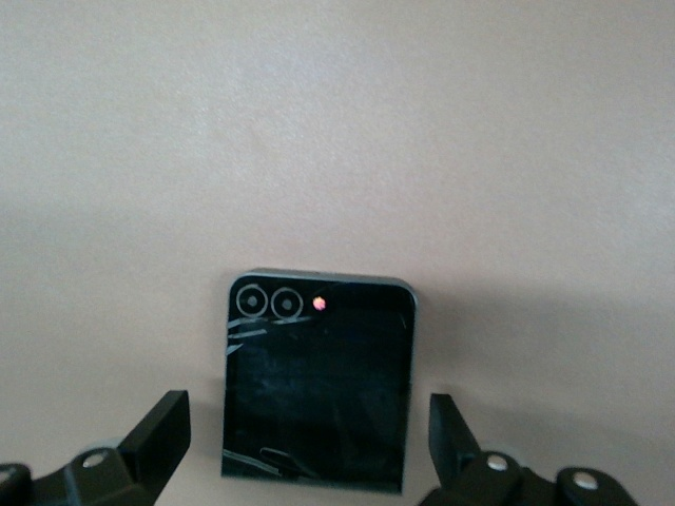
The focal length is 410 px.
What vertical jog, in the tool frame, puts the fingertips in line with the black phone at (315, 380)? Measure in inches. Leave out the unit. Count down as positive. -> -0.4
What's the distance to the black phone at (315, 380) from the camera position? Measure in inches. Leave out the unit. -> 6.3
